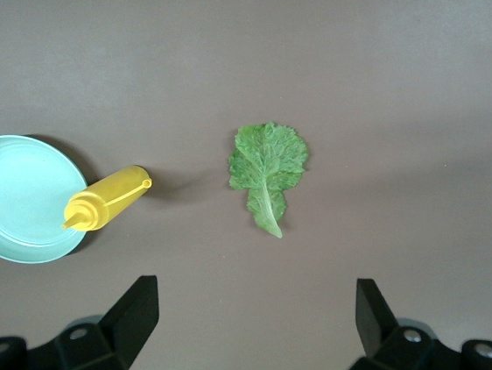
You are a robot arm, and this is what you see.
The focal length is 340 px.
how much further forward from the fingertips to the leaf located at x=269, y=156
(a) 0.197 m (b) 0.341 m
(b)
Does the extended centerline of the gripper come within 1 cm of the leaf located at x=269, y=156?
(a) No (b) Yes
(a)
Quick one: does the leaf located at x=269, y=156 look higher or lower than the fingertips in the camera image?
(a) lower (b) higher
(b)
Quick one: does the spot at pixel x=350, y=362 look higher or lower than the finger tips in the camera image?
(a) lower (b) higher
(a)
